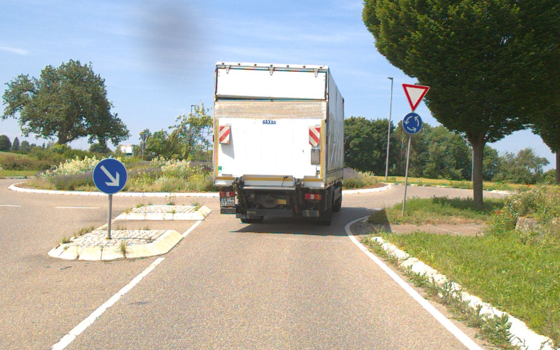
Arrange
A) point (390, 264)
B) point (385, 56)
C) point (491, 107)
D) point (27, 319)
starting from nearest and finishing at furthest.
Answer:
point (27, 319), point (390, 264), point (491, 107), point (385, 56)

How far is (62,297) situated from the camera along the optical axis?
24.8ft

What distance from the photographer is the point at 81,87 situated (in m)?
76.1

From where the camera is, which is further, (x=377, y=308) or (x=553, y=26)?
(x=553, y=26)

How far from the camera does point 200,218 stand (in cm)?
1748

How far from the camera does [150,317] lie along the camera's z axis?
6.46 meters

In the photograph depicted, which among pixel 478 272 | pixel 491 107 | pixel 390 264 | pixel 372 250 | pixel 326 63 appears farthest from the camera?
pixel 491 107

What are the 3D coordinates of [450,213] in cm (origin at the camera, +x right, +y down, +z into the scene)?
(513, 110, 1925)

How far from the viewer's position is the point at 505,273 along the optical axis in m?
8.30

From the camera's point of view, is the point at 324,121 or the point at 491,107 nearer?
the point at 324,121

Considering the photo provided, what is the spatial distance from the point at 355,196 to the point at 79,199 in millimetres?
11880

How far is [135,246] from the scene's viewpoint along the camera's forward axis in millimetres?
10692

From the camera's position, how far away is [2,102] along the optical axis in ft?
249

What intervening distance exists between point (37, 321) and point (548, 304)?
16.4 ft

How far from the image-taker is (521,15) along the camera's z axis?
1750 centimetres

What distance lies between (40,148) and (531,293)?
60.7m

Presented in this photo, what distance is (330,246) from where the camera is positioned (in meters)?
12.3

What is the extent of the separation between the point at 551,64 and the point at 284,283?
45.4ft

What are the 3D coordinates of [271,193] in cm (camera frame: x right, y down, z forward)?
(-23, 44, 1614)

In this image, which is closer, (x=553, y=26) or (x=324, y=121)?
(x=324, y=121)

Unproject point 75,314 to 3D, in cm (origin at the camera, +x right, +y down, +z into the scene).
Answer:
(-208, 135, 660)

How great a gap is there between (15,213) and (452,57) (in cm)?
1346

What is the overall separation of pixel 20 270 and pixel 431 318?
5935 mm
